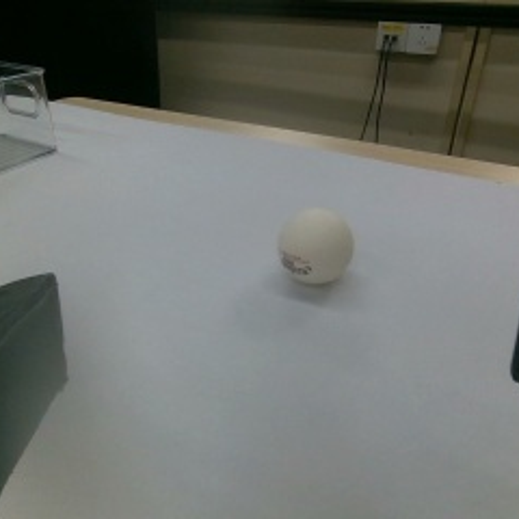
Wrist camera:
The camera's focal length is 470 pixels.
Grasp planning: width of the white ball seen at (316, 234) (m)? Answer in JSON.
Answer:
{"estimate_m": 0.037}
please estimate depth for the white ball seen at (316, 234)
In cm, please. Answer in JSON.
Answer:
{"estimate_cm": 23.7}
